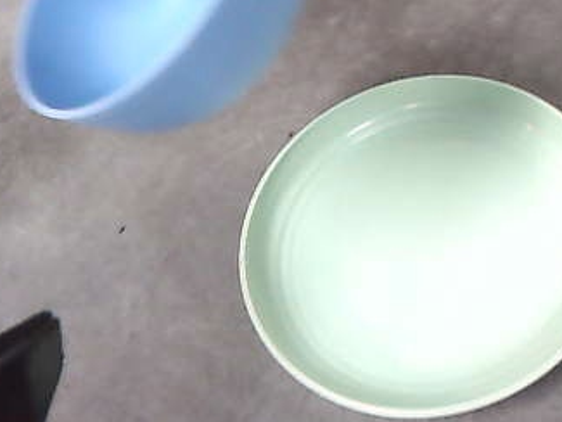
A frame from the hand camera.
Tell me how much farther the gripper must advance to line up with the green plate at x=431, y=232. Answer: 10.9 inches
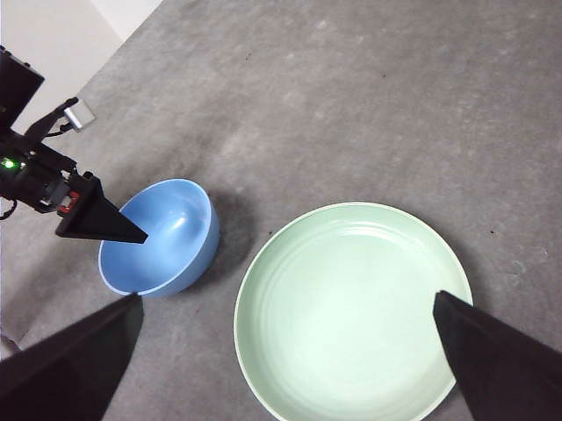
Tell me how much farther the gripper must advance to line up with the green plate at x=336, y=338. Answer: 6.7 inches
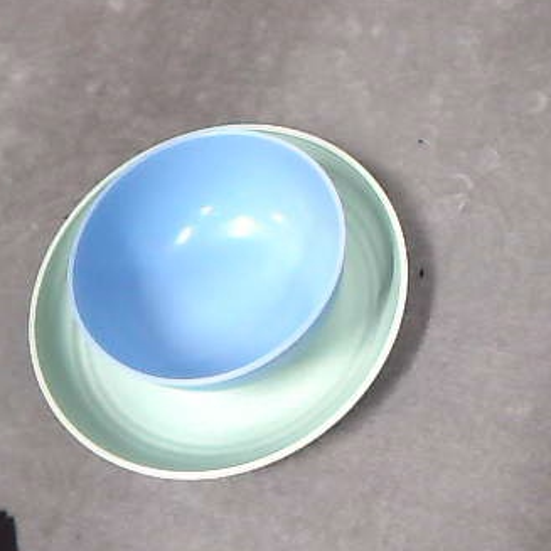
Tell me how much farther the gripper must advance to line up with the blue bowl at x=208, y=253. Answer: 12.1 inches
